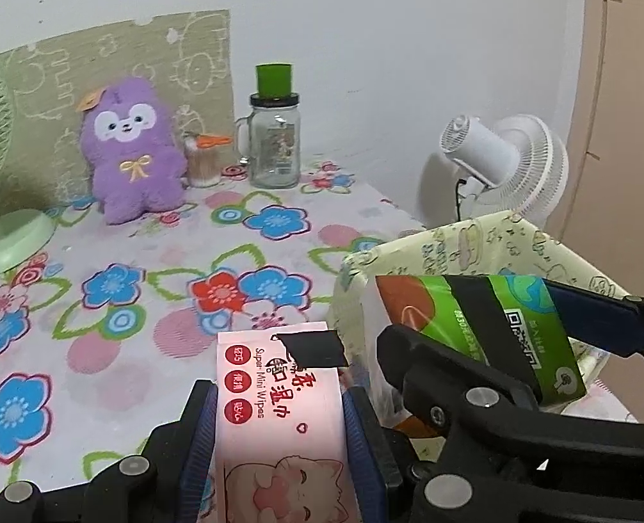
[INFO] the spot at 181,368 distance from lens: 0.296m.
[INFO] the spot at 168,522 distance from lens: 0.058m.
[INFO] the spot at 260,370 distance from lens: 0.124m.
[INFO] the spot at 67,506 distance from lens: 0.057m.
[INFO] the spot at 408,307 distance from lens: 0.122m.
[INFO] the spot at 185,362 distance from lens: 0.302m.
